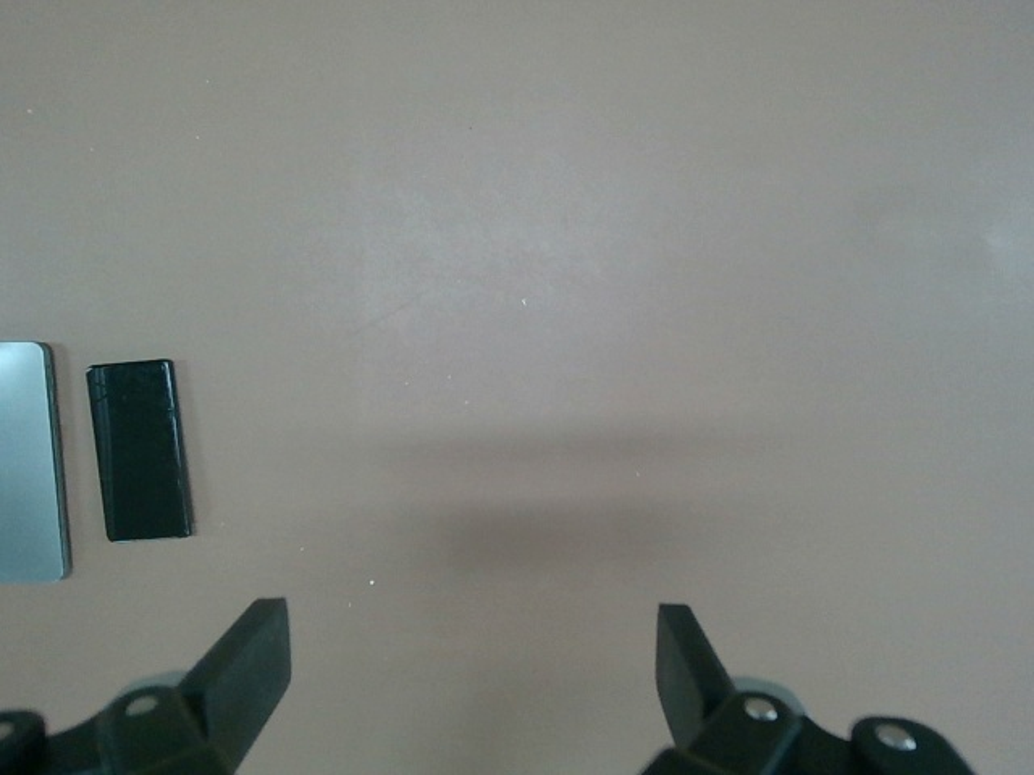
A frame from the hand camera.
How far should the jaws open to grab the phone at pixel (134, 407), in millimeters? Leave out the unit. 75
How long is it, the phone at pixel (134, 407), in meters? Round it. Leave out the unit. 0.15
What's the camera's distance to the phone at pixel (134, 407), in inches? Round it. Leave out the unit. 21
